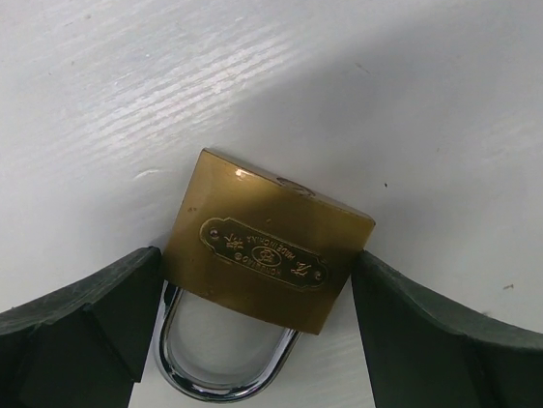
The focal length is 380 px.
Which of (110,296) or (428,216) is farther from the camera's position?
(428,216)

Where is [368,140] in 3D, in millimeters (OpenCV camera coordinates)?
(36, -23, 140)

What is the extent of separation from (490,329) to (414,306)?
17 millimetres

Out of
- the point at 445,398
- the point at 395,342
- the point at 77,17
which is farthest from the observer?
the point at 77,17

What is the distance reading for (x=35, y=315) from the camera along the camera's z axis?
0.079m

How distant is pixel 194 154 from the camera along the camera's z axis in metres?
0.141

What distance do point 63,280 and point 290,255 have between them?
0.095 m

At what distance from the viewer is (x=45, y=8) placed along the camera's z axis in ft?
0.424

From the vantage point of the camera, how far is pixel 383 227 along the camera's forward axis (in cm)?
14.8

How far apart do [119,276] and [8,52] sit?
0.092m

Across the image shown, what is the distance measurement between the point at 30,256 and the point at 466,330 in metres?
0.156

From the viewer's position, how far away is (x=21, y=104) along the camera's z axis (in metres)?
0.137

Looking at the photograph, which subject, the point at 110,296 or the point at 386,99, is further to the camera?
the point at 386,99

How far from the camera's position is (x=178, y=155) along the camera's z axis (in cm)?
14.1

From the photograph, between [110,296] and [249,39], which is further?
[249,39]

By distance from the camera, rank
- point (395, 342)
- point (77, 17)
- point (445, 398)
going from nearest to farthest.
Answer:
point (445, 398), point (395, 342), point (77, 17)

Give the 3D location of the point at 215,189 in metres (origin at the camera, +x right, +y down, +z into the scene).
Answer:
(-0.019, -0.005, 0.131)

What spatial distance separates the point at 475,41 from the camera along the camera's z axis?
0.132 meters

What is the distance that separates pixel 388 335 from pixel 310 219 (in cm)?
4.6

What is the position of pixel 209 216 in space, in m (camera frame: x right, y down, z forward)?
(-0.022, 0.004, 0.132)

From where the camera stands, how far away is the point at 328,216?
13.3cm

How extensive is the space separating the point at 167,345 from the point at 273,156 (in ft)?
0.298

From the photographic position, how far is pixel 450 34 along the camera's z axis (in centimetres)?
13.2
